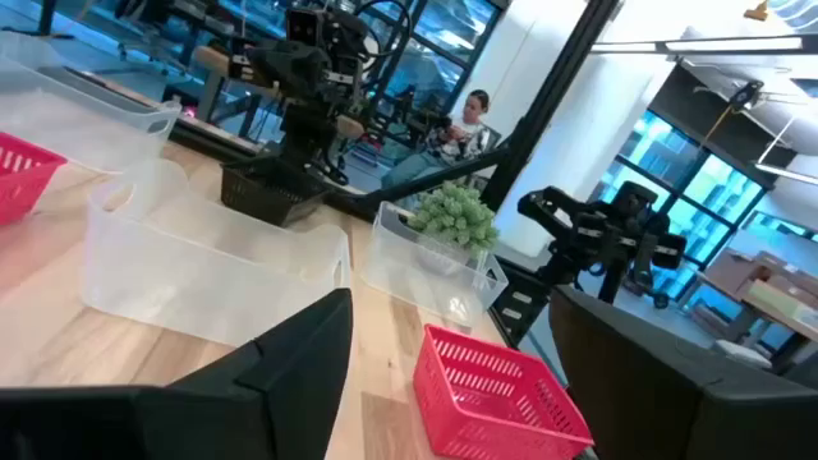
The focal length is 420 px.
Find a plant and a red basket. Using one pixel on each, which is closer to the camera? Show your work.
Plant: at (453, 217), depth ≈ 66.5 cm
Red basket: at (504, 426), depth ≈ 32.1 cm
Comparison: 32.1 < 66.5
Closer to the camera: red basket
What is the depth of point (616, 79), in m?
3.38
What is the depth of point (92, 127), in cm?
56.8
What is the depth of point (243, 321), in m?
0.33
